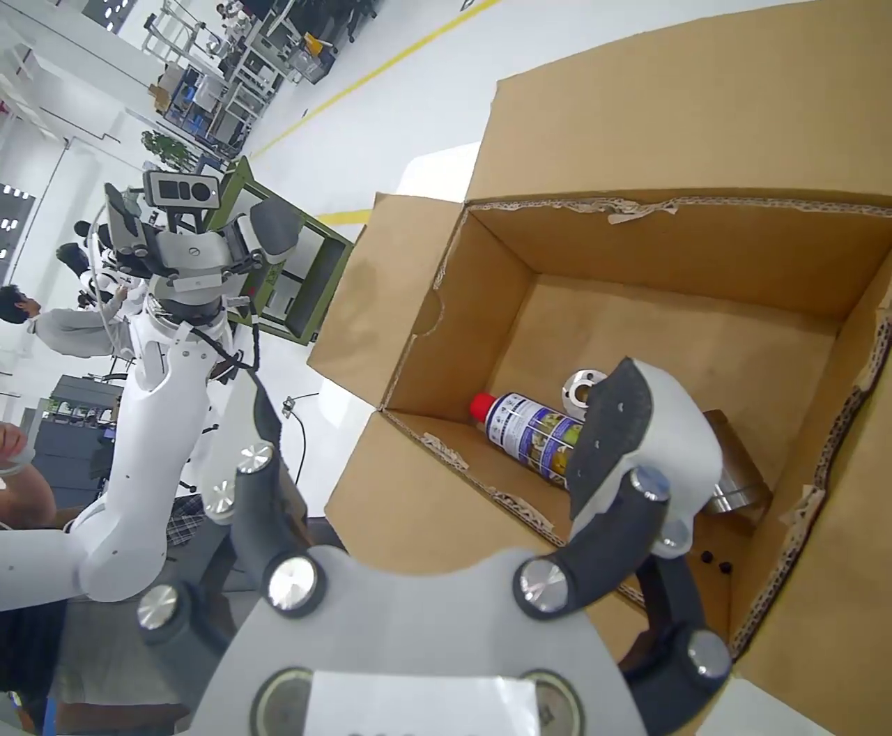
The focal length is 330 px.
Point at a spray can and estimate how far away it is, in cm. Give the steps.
Pixel: (534, 433)
Endpoints: (512, 457), (539, 404)
Size in the image = √((539 - 512)² + (457 - 404)²) = 59 px
Actual size ≈ 6.0 cm
Depth = focal length × actual size / size in the image = 330 × 6.0 / 59 = 33.6 cm
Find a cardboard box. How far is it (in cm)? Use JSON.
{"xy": [683, 198], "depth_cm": 20.1}
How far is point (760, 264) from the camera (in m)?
0.219
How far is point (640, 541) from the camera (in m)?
0.061
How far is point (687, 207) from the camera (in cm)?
20.1
